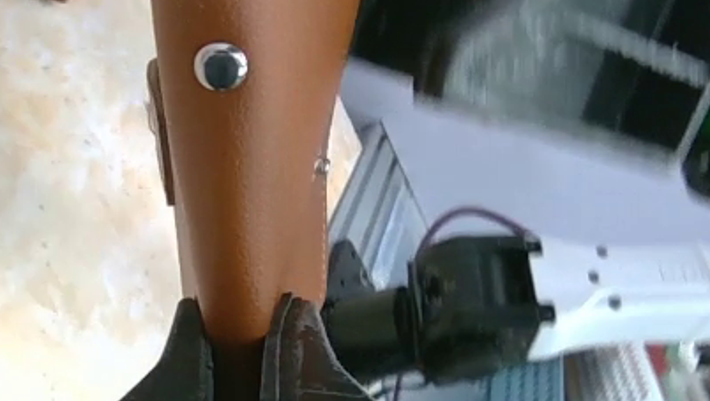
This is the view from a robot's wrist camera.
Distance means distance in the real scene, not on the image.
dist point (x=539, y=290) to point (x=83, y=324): 276 millimetres
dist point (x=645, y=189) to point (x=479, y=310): 387 millimetres
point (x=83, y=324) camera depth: 341 millimetres
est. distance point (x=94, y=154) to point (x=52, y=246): 63 millimetres
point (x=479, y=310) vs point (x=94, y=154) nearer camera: point (x=94, y=154)
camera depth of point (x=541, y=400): 853 millimetres
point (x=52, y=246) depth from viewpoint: 336 millimetres
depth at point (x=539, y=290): 483 millimetres
